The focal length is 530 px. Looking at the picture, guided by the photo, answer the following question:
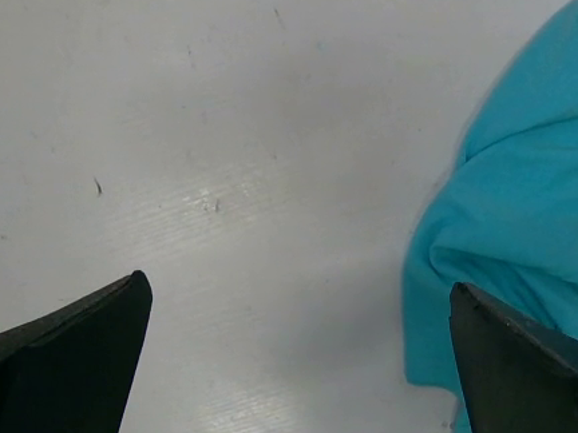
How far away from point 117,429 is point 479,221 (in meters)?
0.257

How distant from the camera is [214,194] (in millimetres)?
353

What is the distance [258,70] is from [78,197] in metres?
0.147

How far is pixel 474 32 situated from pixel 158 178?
0.779 ft

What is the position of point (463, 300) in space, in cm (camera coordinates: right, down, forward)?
(4.6, 2.2, 13.6)

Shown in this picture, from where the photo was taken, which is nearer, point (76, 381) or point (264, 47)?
point (76, 381)

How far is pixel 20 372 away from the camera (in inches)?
3.48

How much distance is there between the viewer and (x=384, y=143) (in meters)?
0.354

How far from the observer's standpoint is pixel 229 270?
35.1cm

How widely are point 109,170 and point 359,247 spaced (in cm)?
17.4

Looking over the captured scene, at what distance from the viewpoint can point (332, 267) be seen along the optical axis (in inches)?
13.78

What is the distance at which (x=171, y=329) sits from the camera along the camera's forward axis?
350mm

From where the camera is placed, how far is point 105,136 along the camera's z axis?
0.356 m

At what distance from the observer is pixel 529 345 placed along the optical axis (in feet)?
0.308

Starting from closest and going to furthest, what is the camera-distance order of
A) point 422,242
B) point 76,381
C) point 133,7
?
point 76,381, point 422,242, point 133,7

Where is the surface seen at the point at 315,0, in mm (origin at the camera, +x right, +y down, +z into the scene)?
(18, -147, 359)

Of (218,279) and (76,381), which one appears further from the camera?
(218,279)

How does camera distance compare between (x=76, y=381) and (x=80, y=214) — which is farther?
(x=80, y=214)

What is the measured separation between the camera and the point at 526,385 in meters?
0.093

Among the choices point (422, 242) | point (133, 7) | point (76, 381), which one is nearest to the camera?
point (76, 381)

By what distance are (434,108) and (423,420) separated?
0.694 feet

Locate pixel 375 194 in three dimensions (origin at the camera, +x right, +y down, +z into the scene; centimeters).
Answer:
(5.8, -1.5, 35.2)

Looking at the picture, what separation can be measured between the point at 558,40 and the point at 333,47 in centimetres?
15.3
